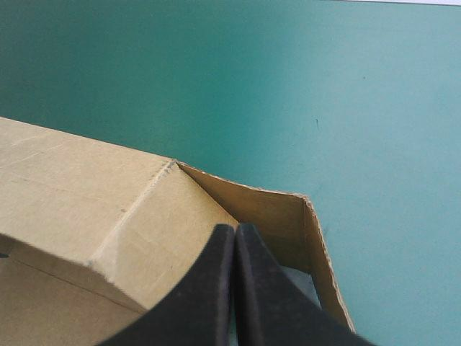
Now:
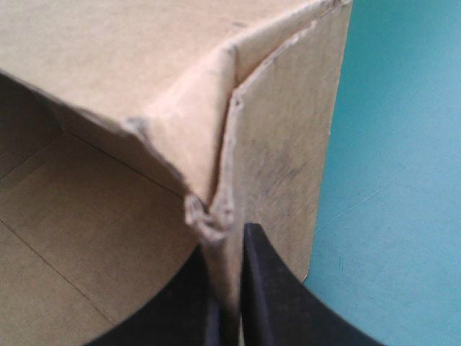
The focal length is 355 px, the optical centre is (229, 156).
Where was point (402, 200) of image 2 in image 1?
[268, 174]
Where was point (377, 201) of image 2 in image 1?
[256, 179]
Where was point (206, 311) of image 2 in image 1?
on the gripper
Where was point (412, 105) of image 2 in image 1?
[264, 115]
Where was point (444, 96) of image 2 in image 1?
[279, 104]
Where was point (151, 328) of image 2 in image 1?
on the gripper
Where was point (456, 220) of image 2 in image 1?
[296, 177]
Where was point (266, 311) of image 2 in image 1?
on the gripper
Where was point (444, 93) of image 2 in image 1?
[279, 103]
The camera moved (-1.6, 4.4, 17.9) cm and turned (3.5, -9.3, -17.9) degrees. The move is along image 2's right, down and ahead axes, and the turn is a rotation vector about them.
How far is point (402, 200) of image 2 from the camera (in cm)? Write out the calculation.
In image 1: (268, 174)
Lens distortion: small
Without the rotation = (268, 174) rotated by (-3.5, 9.3, 17.9) degrees = (316, 217)
Disparity in x = 316 - 402 = -86 px
Pixels from centre = 316 - 229 = 87 px
Depth = (focal length · move right - pixels from centre · move ahead) / disparity = (355 · (-1.6) - 87 · 17.9) / (-86) = (-568 - 1557.3) / (-86) = -2125.3 / (-86) = 24.7 cm
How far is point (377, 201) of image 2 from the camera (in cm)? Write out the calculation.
In image 1: (256, 179)
Lens distortion: small
Without the rotation = (256, 179) rotated by (-3.5, 9.3, 17.9) degrees = (302, 218)
Disparity in x = 302 - 377 = -75 px
Pixels from centre = 302 - 229 = 73 px
Depth = (focal length · move right - pixels from centre · move ahead) / disparity = (355 · (-1.6) - 73 · 17.9) / (-75) = (-568 - 1306.7) / (-75) = -1874.7 / (-75) = 25.0 cm
